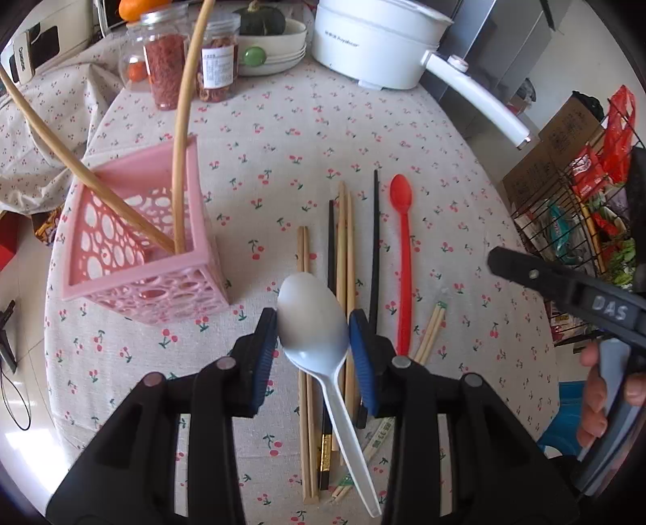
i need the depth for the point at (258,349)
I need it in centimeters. The camera is 9 centimeters from the point at (258,349).
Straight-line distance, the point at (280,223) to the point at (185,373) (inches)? About 6 inches.
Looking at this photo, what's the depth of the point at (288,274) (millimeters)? I'd say 194 millimeters.
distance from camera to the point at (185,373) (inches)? 6 inches.
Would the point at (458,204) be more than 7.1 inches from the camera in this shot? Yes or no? Yes.
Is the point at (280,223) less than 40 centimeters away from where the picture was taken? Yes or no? Yes.
